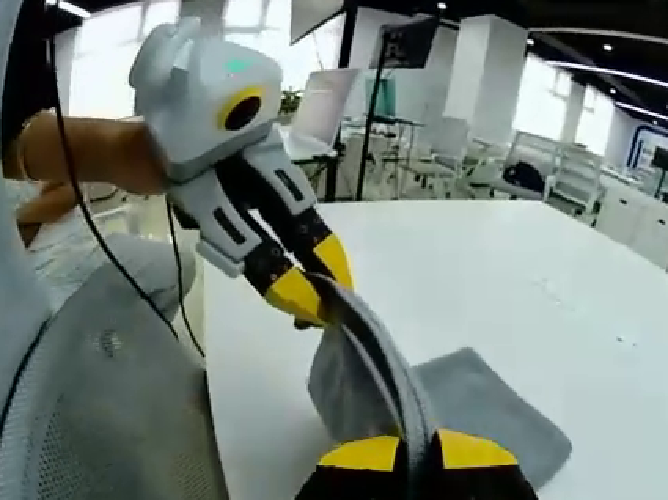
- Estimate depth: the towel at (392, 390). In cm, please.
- 12.8cm from the camera.
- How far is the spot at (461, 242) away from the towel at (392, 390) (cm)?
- About 62.8cm, straight-line.
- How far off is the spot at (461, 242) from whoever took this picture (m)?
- I'd say 0.696m.
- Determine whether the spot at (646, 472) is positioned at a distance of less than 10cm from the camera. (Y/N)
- N
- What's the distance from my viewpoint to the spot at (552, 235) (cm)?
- Somewhere near 80.0cm.
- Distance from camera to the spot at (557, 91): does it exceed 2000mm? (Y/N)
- Y
